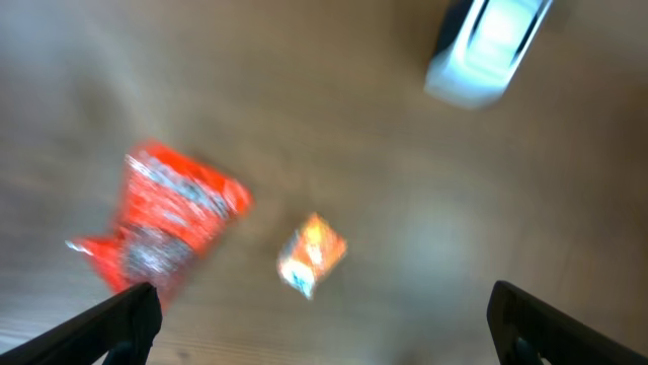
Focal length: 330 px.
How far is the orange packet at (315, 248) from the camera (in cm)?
34.9
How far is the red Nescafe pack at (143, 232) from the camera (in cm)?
29.0
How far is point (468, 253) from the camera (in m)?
0.450
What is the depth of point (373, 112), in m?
0.393
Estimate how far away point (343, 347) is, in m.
0.406
